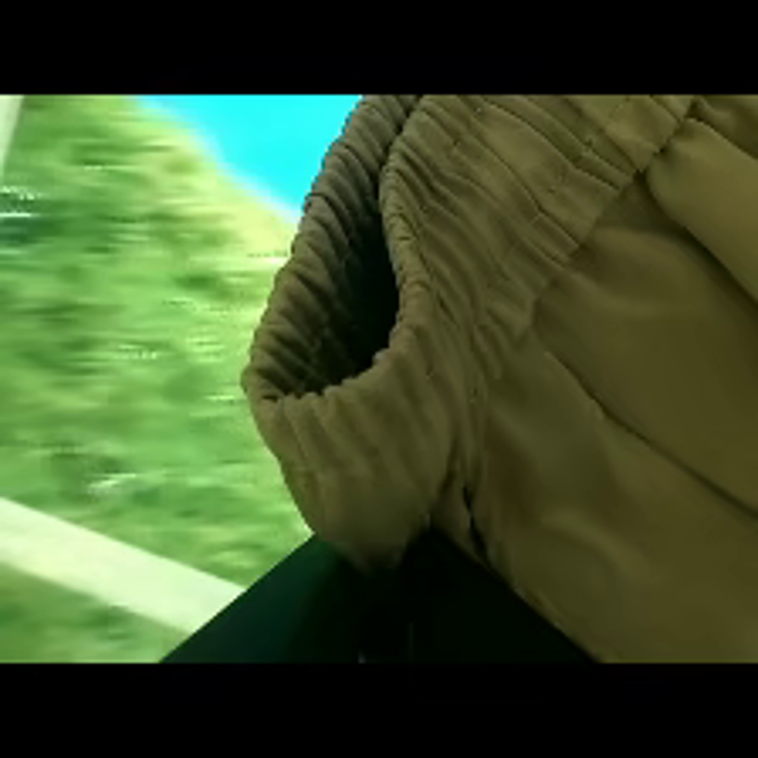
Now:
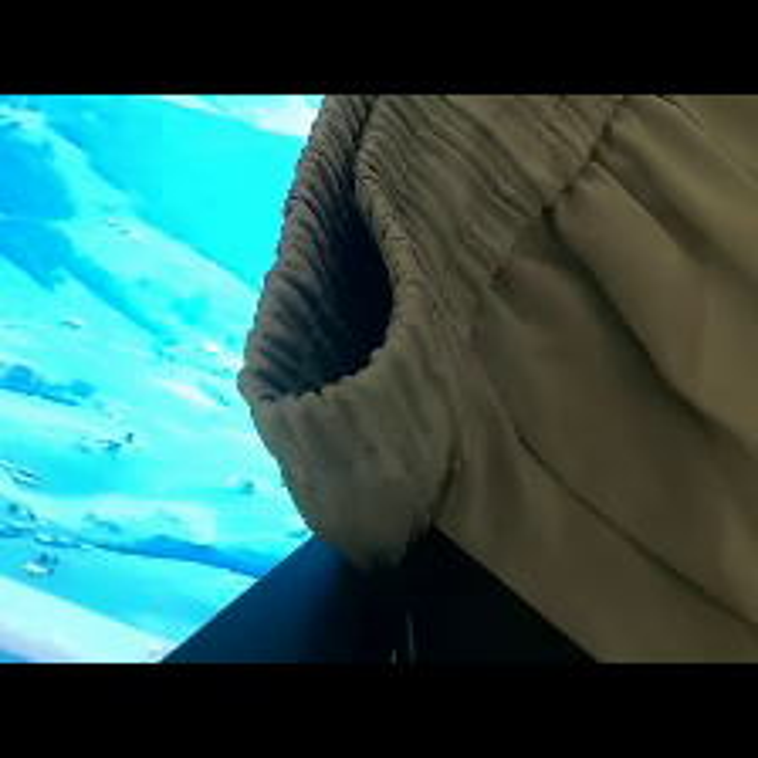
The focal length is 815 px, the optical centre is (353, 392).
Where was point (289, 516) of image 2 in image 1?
hidden
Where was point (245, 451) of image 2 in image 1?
hidden
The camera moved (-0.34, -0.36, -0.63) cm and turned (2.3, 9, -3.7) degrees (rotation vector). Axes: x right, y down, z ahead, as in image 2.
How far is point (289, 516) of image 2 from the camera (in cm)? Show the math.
Match in image 1: hidden, so can't triangulate
Depth by eye: about 28.0 cm
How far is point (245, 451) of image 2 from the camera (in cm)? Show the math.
Match in image 1: hidden, so can't triangulate
Depth by eye: about 28.3 cm
